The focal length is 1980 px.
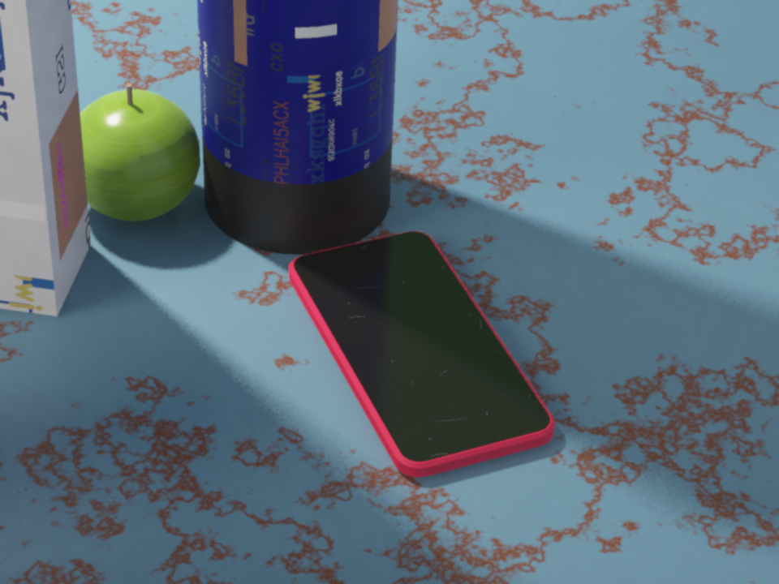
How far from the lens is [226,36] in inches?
33.08

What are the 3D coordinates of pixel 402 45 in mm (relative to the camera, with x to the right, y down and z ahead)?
(7, -130, 1041)

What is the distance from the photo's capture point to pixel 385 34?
2.800 ft

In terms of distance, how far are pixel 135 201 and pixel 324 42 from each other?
12.2cm

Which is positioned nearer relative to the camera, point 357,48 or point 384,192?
point 357,48

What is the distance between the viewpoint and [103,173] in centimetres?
88.2

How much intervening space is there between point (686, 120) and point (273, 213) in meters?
0.234

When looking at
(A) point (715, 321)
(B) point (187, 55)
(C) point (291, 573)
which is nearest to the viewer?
(C) point (291, 573)

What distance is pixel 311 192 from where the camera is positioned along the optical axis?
880 millimetres

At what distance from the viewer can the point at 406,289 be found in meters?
0.872

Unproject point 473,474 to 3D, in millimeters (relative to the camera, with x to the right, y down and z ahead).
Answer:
(34, 74, 795)

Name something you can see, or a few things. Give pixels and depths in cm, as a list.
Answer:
- phone [419, 354]: 83.8 cm

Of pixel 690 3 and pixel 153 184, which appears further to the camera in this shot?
pixel 690 3

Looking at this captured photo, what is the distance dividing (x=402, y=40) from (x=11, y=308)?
0.286 m

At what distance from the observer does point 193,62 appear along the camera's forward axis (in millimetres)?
1022

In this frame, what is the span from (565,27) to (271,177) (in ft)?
0.830

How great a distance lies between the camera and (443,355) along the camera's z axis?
33.01 inches

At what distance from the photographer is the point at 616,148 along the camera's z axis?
3.197ft
